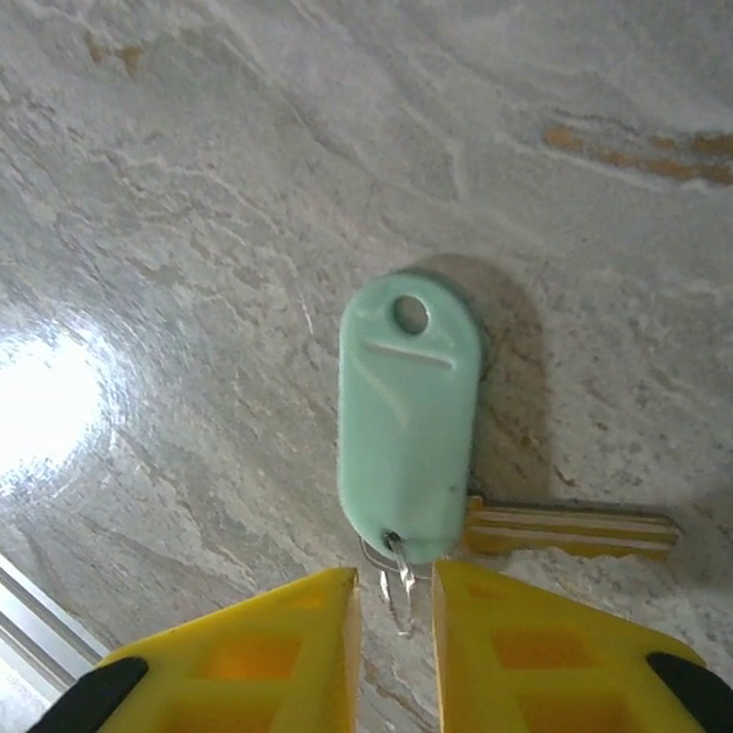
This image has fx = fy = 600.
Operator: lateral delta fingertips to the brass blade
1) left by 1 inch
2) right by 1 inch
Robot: 2) right by 1 inch
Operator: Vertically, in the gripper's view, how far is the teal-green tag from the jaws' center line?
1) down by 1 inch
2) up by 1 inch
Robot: 2) up by 1 inch
